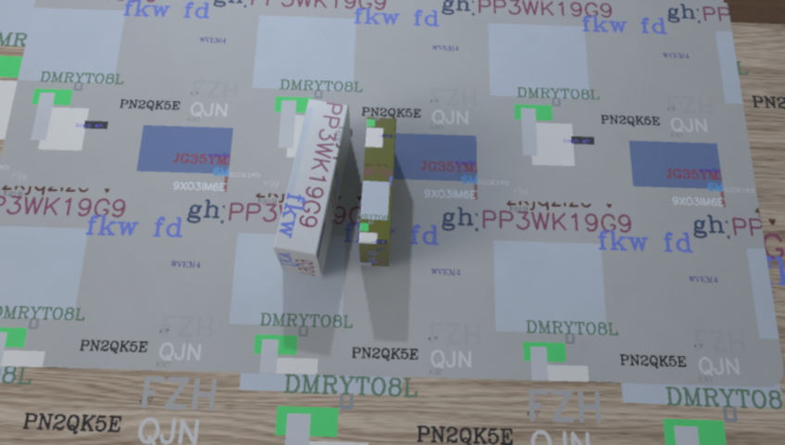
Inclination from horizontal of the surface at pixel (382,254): 90 degrees
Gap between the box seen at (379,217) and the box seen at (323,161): 1.5 cm
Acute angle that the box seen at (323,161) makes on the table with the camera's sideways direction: 80 degrees
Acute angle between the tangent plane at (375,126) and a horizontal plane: 0 degrees
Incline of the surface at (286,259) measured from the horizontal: 90 degrees
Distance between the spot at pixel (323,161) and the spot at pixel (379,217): 5.8 cm
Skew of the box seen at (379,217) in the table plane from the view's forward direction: 1 degree
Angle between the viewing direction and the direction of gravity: 20 degrees
